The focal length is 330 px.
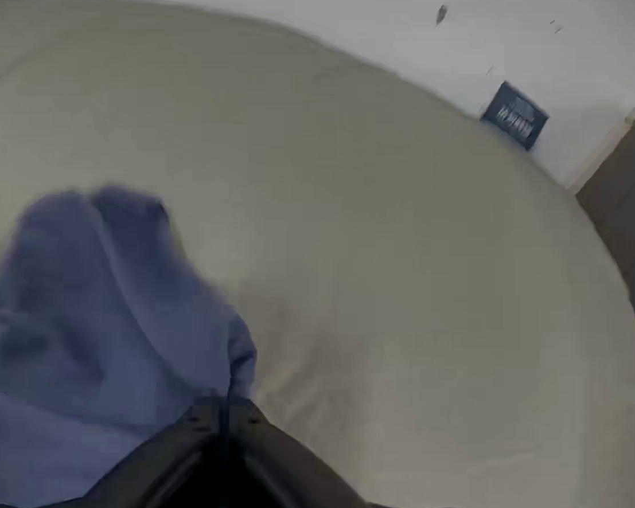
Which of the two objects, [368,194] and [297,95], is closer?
[368,194]

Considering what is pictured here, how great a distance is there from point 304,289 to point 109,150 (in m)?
0.20

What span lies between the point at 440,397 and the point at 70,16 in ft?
2.72

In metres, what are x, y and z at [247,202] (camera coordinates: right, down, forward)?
(-0.056, -0.042, 0.259)

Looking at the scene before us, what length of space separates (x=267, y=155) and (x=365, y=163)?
0.12 metres

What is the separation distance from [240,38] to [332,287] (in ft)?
1.68

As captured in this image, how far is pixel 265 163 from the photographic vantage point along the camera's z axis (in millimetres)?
296

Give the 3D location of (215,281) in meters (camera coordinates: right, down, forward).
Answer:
(-0.067, 0.018, 0.208)

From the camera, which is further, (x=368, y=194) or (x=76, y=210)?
(x=368, y=194)

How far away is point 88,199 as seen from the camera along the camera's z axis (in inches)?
7.23

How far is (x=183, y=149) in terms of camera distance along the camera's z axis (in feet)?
0.88

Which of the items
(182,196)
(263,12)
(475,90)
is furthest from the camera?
(475,90)

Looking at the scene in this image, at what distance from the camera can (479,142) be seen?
23.63 inches

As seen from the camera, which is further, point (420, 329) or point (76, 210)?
point (420, 329)

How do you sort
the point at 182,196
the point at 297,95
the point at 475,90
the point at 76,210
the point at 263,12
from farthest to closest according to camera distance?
the point at 475,90 > the point at 263,12 > the point at 297,95 > the point at 182,196 > the point at 76,210

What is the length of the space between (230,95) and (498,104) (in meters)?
0.73

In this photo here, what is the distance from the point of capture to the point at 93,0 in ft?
1.63

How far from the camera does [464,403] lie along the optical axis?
234 millimetres

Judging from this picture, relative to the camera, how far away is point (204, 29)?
0.49 m

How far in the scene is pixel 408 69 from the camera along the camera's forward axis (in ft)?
2.39

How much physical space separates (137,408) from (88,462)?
0.04 m

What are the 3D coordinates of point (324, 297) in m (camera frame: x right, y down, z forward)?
(0.005, 0.031, 0.236)

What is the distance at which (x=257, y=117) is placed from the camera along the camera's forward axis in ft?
1.12
